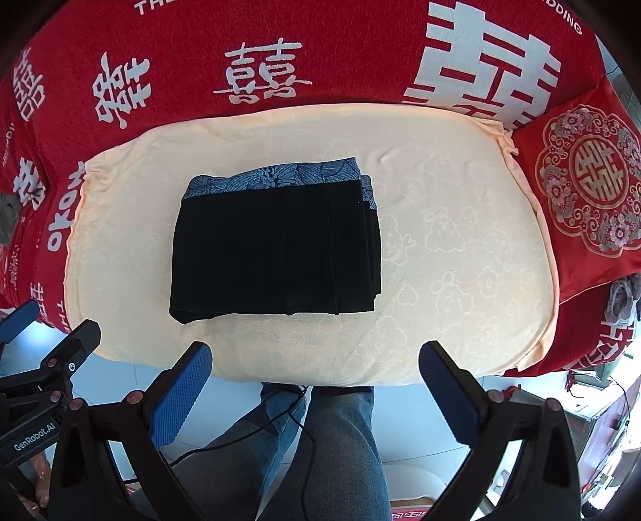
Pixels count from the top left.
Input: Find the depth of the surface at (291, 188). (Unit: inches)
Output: About 12.1 in.
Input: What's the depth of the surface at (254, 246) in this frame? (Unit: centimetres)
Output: It's roughly 30.1 cm from the lens.
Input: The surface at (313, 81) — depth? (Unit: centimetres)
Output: I'd say 35.8 cm.
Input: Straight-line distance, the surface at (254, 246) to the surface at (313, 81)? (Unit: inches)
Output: Estimated: 13.1 in.
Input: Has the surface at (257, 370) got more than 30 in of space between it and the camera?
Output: No
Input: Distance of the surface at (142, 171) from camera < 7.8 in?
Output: No
